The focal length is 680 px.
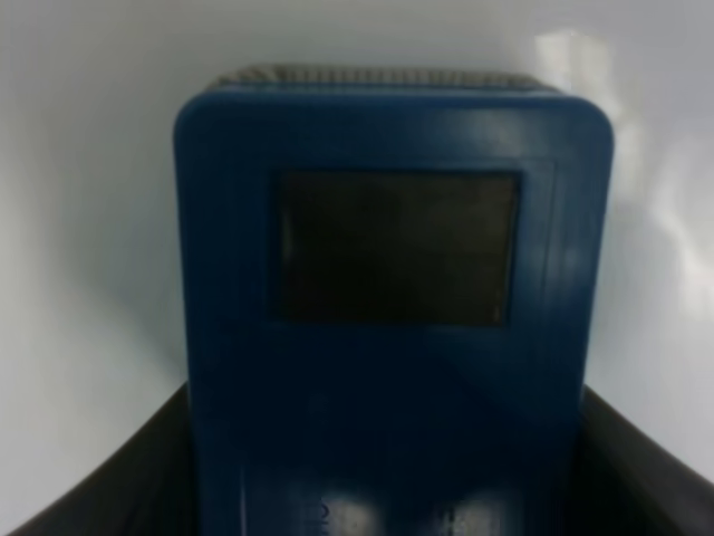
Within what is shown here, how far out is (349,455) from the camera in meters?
0.091

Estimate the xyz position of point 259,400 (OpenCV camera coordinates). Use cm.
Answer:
(-1.3, 1.7, 8.9)

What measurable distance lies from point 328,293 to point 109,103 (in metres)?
0.057

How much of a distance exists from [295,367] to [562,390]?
3.5 centimetres

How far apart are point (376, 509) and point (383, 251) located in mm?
36

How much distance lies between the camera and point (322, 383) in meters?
0.088

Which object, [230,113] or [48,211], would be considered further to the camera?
[48,211]

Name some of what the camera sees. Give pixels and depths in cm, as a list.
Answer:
- blue block (391, 280): 8.5 cm

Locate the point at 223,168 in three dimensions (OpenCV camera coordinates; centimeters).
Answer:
(-1.6, -1.2, 8.2)

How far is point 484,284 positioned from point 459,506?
31 mm

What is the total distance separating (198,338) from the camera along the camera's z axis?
0.087m

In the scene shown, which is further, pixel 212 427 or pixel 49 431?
pixel 49 431

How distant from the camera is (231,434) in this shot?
9.0 centimetres

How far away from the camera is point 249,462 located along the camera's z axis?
9.1 cm

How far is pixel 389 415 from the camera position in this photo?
0.089 metres

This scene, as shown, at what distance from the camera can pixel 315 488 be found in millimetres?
92

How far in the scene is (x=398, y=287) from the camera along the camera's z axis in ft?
0.281
